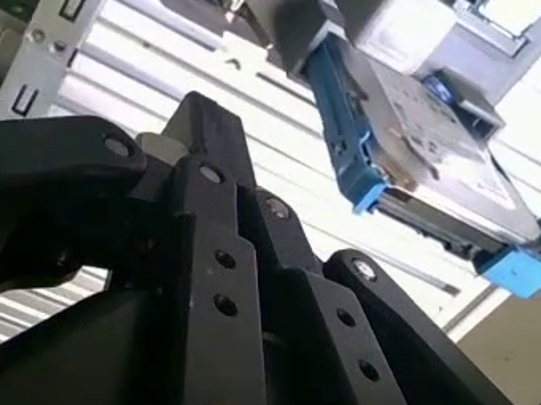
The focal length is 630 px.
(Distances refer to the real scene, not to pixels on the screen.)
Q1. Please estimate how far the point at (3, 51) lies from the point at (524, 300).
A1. 174.6 centimeters.

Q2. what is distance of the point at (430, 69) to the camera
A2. 38.4 centimeters.

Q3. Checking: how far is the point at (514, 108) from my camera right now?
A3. 41.9 centimeters.

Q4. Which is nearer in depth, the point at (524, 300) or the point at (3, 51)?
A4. The point at (3, 51).

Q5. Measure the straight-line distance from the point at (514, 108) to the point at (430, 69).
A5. 7.1 centimeters.

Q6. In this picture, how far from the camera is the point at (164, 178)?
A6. 11.8 centimeters.

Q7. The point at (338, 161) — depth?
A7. 26.3 centimeters.

